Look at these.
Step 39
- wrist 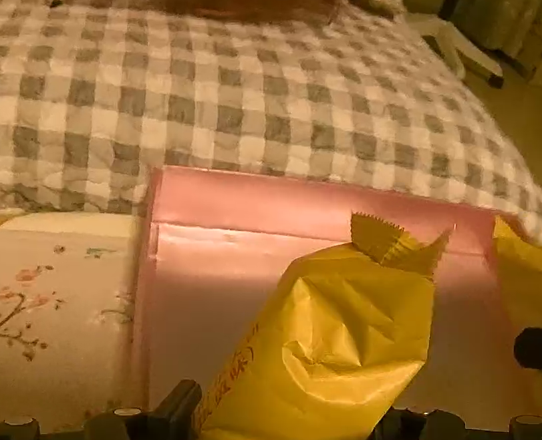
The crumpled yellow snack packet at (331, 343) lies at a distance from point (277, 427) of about 2 cm.
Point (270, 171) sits 30 cm from the camera.
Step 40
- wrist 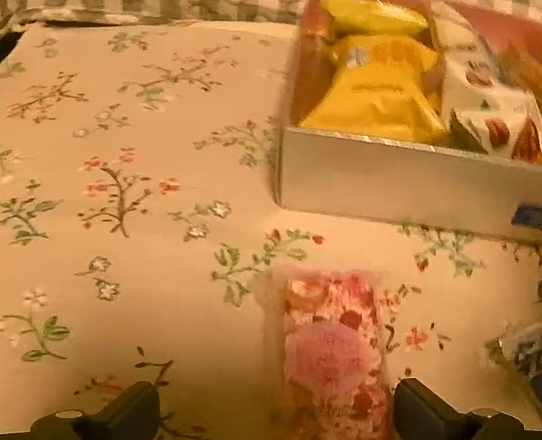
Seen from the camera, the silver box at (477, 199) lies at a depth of 20 cm.
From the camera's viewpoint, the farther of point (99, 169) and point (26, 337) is point (99, 169).
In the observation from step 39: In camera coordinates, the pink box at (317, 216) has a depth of 31 cm.
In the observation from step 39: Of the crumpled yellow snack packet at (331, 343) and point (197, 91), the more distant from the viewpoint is point (197, 91).
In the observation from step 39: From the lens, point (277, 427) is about 10 cm away.
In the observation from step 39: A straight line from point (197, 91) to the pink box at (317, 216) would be 11 cm long.
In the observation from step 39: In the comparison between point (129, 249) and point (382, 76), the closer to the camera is point (129, 249).
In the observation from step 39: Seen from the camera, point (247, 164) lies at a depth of 30 cm.
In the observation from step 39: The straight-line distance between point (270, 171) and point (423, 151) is 11 cm.
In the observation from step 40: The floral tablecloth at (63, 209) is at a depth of 22 cm.
